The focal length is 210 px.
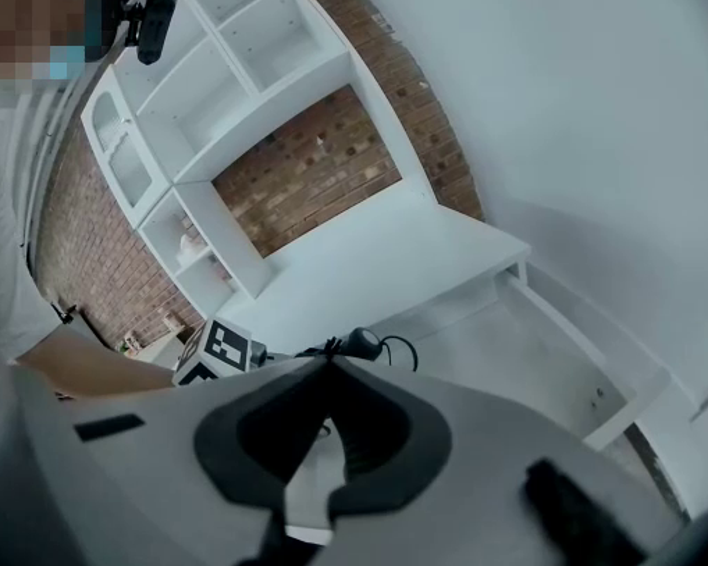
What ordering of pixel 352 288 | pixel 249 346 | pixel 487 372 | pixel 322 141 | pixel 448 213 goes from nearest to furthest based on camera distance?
pixel 249 346 < pixel 487 372 < pixel 352 288 < pixel 448 213 < pixel 322 141

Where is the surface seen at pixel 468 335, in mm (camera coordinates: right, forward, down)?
(203, 360, 97)

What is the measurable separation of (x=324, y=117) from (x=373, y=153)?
0.26 m

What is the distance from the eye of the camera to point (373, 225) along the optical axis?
0.69m

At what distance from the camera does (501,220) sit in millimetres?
802

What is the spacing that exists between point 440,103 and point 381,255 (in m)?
0.76

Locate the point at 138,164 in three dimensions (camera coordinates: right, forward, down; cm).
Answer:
(-79.6, 45.9, -41.5)

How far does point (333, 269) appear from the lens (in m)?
0.59

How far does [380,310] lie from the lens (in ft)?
1.13

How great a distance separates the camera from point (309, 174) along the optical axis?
80.5 cm

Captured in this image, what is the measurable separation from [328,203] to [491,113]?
701 mm

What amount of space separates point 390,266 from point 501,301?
0.23 meters

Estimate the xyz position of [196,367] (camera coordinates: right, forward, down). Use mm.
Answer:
(-148, 167, 88)

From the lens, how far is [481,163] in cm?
69.8

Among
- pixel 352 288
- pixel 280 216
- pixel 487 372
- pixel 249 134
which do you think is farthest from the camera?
pixel 280 216

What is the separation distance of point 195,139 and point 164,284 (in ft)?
3.06

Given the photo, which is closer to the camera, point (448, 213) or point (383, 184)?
point (448, 213)

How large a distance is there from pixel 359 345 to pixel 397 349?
220 mm

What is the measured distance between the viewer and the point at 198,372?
0.17m

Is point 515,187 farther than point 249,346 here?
Yes

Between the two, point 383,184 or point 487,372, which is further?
point 383,184

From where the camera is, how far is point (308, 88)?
0.47 metres

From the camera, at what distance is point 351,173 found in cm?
81.3
